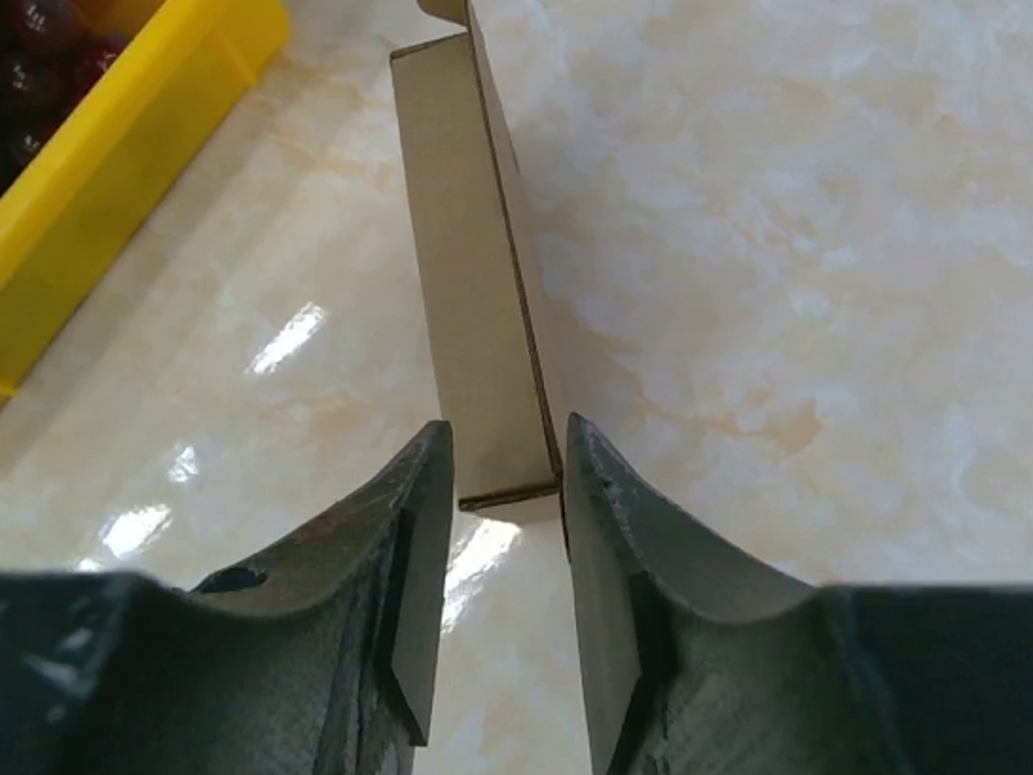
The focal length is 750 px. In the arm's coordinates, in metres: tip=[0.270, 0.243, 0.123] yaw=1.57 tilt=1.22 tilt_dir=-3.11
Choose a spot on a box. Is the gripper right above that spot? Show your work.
Box: at (497, 378)
Where the gripper would land: (519, 457)
Gap right in the image ≈ -0.005 m
Gap up in the image ≈ 0.019 m
Image right, in the arm's axes = (cos(yaw), sin(yaw)) = (cos(1.57), sin(1.57)) = (0.001, 1.000)
Image up, in the arm's axes = (-sin(yaw), cos(yaw)) = (-1.000, 0.001)
Move = gap right × image right + gap up × image up = -0.005 × (0.001, 1.000) + 0.019 × (-1.000, 0.001) = (-0.019, -0.005) m
Goal = tip + move = (0.270, 0.243) + (-0.019, -0.005) = (0.251, 0.238) m
Distance to move = √((-0.019)² + (-0.005)²) = 0.01965 m
Lined up (within 0.02 m)? 0.01965 < 0.02, so yes
